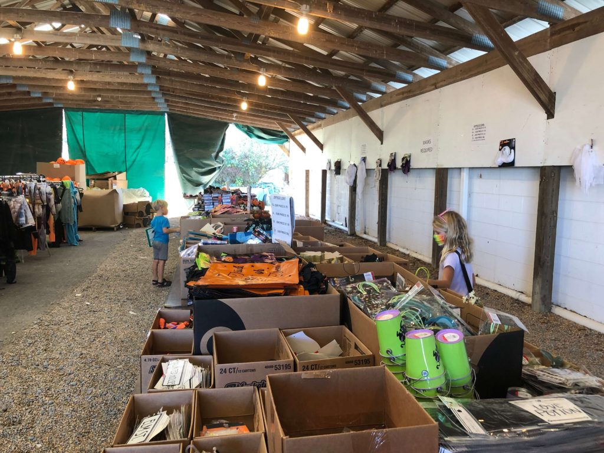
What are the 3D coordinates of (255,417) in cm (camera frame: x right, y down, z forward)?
(-17, 69, 155)

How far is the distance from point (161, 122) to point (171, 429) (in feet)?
47.7

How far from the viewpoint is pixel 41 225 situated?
7637 millimetres

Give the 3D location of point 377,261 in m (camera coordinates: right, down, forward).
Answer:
(0.59, 0.27, 3.40)

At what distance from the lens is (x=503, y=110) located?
4.95 metres

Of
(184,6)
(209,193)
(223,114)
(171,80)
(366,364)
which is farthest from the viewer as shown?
(223,114)

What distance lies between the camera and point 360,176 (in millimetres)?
9398

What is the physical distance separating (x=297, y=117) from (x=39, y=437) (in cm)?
1131

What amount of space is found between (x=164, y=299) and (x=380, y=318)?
163 inches

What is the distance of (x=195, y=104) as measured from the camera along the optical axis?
43.0ft

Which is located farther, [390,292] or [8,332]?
[8,332]

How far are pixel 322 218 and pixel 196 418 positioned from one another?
1089 cm

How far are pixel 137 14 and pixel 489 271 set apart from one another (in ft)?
26.6

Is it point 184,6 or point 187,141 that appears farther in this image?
point 187,141

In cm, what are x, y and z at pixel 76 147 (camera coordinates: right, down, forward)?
(-738, -258, 1420)

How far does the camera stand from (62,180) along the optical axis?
882 cm

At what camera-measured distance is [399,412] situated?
1233 millimetres

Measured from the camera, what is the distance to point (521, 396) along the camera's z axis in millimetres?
1333

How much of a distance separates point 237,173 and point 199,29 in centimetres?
1666

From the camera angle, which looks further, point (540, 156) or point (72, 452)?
point (540, 156)

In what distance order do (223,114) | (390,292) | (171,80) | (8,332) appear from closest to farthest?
(390,292), (8,332), (171,80), (223,114)

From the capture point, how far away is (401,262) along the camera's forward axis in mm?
3273

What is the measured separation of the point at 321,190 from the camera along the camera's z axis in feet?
40.9
